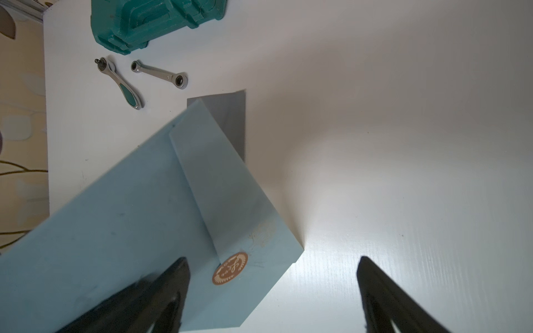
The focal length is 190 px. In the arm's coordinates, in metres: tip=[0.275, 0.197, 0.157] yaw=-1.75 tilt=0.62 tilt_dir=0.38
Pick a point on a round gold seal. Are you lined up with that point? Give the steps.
Round gold seal: pixel (236, 266)
Where the gripper would land if it went straight down: (313, 213)
Error right in the image ≈ -0.044 m
Error up in the image ≈ -0.021 m
Image right, in the arm's axes = (cos(yaw), sin(yaw)) = (cos(-1.75), sin(-1.75)) = (-0.178, -0.984)
Image up, in the arm's axes = (-sin(yaw), cos(yaw)) = (0.984, -0.178)
Move = error right × image right + error up × image up = -0.044 × (-0.178, -0.984) + (-0.021) × (0.984, -0.178) = (-0.013, 0.047) m
Goal = tip + move = (0.275, 0.197) + (-0.013, 0.047) = (0.262, 0.244) m
Distance to move = √((-0.013)² + 0.047²) = 0.049 m
Lined up (within 0.02 m)? 0.049 ≥ 0.02, so no
